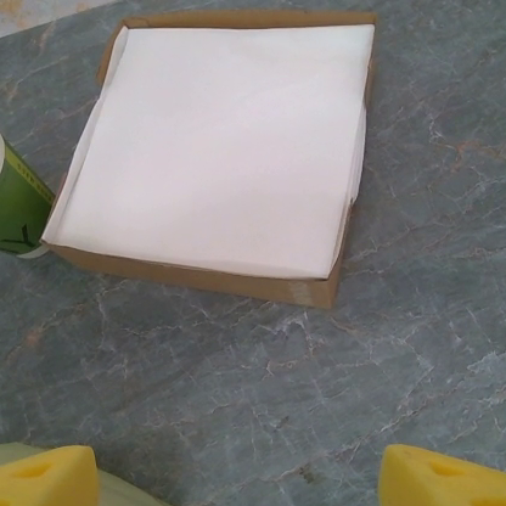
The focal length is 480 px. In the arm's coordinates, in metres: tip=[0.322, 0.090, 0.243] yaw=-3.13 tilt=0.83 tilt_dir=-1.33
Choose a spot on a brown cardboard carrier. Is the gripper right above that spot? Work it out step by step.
Brown cardboard carrier: at (308, 292)
Spot straight below the gripper: (326, 462)
Offset right in the image ~ -0.003 m
Offset up in the image ~ 0.104 m
Image right, in the arm's axes = (cos(yaw), sin(yaw)) = (cos(-3.13), sin(-3.13)) = (-1.000, -0.012)
Image up, in the arm's axes = (-sin(yaw), cos(yaw)) = (0.012, -1.000)
Move = offset right * image right + offset up * image up = -0.003 * (-1.000, -0.012) + 0.104 * (0.012, -1.000) = (0.004, -0.104) m
Target = tip + move = (0.322, 0.090) + (0.004, -0.104) = (0.326, -0.014) m
Distance to move = sqrt(0.004**2 + (-0.104)**2) = 0.104 m
Lined up (within 0.02 m)? 0.104 >= 0.02, so no
